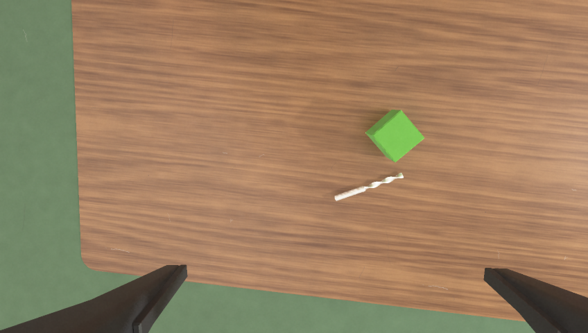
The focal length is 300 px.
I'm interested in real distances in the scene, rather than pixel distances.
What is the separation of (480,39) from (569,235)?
8.22 inches

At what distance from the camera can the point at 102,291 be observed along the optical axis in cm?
33.1

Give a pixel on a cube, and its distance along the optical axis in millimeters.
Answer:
[394,134], 253 millimeters

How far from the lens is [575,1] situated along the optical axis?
0.26m

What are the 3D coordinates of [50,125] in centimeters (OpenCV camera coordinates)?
(-24.0, -4.0, 29.9)

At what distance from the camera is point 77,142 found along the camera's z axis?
0.30 m

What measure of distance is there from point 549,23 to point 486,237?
0.20m

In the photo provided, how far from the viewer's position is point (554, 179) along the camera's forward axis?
0.28 metres

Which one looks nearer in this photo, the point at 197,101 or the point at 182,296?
the point at 197,101

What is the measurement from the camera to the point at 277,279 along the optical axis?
0.32 m

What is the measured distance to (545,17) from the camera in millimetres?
260

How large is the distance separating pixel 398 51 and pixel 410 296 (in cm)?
24.3

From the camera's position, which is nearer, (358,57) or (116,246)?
(358,57)

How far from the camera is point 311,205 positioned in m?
0.30

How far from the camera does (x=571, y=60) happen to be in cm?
26.5

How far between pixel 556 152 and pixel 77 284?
50.3cm

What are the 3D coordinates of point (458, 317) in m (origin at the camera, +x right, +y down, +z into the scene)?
(0.172, 0.158, 0.317)

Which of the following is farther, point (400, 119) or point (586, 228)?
point (586, 228)
